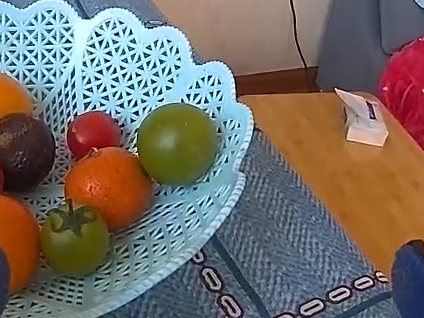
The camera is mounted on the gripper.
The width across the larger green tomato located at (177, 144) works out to 3 cm.
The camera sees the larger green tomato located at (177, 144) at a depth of 19 cm.
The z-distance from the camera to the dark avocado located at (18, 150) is 20 cm.
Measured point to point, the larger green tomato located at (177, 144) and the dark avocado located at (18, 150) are 7 cm apart.
